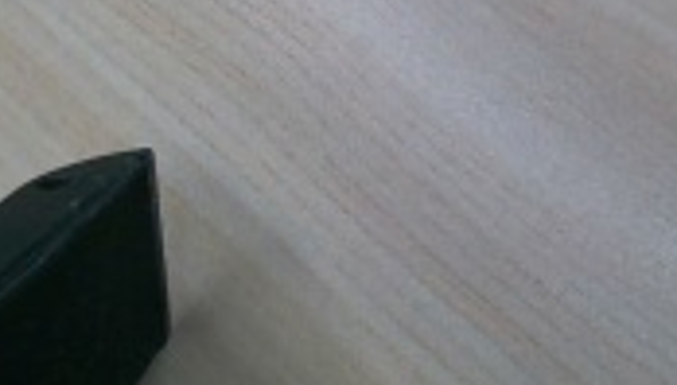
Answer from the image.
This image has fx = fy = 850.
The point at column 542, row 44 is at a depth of 4.4 inches.
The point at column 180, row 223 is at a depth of 4.4 inches.
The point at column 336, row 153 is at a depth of 4.4 inches.
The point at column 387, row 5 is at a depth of 4.7 inches.
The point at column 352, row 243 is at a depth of 4.2 inches.
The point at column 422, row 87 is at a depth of 4.4 inches.
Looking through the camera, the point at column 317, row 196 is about 4.3 inches away.
